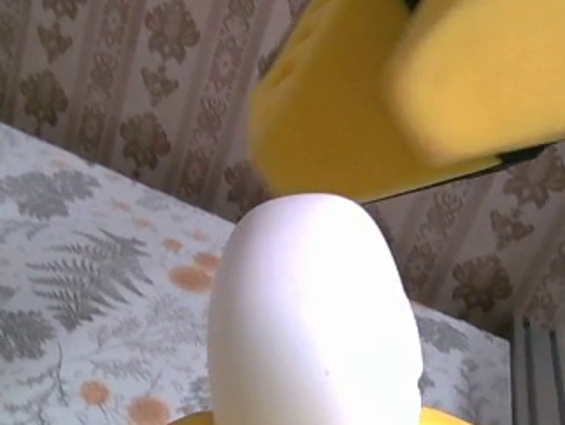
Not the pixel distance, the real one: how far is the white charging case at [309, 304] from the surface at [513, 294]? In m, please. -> Around 0.735 meters.
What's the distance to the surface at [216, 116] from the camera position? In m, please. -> It's about 0.781 meters away.
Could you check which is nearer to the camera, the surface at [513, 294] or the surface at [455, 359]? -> The surface at [455, 359] is nearer the lens.
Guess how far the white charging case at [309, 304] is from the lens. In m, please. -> Around 0.061 meters.
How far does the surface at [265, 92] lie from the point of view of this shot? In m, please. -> Close to 0.143 meters.
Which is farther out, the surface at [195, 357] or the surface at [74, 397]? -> Looks like the surface at [195, 357].
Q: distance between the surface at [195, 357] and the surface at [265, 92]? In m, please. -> My estimate is 0.414 meters.
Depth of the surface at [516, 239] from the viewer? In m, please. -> I'd say 0.725 meters.
